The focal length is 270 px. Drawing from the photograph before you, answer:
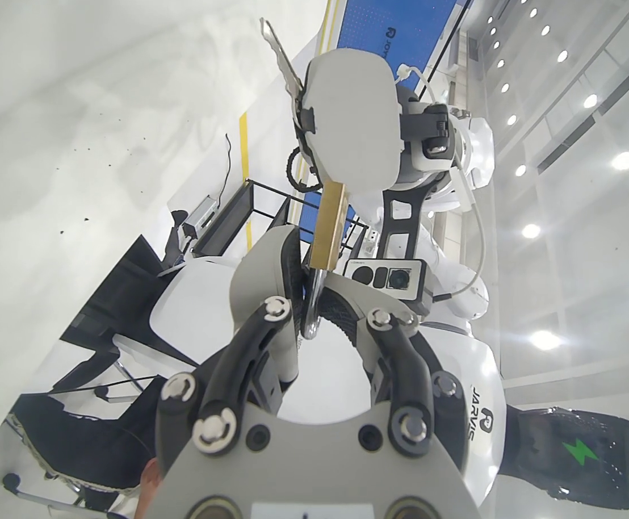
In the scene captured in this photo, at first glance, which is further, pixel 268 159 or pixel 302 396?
pixel 268 159

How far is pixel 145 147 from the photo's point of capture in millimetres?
232

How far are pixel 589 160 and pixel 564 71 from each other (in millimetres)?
3008

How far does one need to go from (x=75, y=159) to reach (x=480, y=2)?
45.957ft

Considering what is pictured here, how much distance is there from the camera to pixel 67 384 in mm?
744

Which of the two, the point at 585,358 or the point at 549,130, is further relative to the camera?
the point at 549,130

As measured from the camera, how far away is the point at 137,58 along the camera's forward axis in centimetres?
17.9

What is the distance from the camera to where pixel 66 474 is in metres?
0.681

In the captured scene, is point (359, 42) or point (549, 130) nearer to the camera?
point (359, 42)

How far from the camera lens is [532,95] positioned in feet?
26.158

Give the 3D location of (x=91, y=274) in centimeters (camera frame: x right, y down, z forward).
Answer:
(-19.9, 1.4, 23.8)

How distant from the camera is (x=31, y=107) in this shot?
0.432 ft

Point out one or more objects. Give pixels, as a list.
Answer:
- silver key [279,59]

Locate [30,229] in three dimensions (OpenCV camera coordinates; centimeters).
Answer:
(-18.1, -1.9, 16.4)

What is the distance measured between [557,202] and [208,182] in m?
9.522

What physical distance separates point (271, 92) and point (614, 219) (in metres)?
8.648

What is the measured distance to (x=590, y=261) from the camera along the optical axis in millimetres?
6320

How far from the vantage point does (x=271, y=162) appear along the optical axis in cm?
289.9
